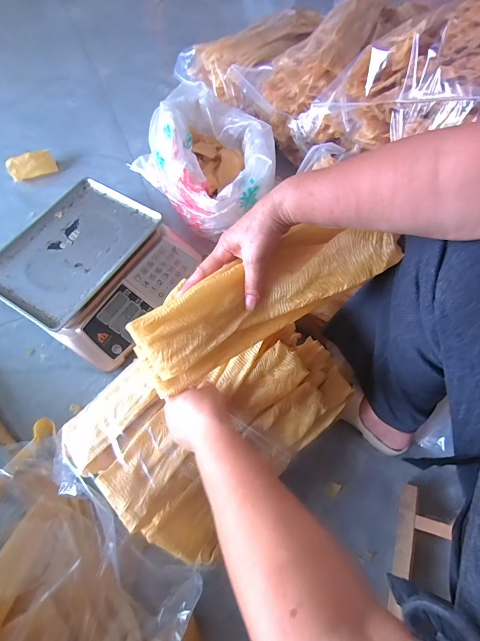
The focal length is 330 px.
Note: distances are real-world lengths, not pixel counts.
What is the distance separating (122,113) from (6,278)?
68.1 cm

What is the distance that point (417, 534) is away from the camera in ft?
1.832

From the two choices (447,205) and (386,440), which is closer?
(447,205)

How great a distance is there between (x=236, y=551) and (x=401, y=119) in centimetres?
77.8

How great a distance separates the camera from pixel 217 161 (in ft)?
2.986

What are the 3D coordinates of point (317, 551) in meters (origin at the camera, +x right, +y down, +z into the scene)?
(0.057, 0.167, 0.234)

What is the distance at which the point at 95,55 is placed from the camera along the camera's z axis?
1.217 metres

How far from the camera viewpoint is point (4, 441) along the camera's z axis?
62.3cm

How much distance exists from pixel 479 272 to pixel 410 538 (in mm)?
487

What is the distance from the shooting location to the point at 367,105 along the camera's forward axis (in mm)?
685

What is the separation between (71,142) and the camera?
0.998 m

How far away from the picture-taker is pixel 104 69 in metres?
1.175

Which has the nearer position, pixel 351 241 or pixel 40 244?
pixel 351 241

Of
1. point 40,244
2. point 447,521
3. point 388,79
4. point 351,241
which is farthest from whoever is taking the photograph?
point 40,244

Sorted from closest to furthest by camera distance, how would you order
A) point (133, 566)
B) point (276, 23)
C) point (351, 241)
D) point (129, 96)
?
point (351, 241) → point (133, 566) → point (276, 23) → point (129, 96)

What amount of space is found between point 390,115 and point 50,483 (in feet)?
3.021

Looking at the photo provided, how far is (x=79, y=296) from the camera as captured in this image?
2.194 ft

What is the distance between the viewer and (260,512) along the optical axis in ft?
0.830

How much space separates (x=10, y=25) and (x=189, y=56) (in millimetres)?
955

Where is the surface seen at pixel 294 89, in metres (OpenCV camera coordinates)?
(0.122, -0.515, 0.758)

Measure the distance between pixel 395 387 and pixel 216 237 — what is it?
529 millimetres

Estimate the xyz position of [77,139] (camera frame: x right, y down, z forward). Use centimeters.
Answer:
(-48.0, -53.3, 100.6)

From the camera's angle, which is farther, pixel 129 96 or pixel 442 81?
pixel 129 96
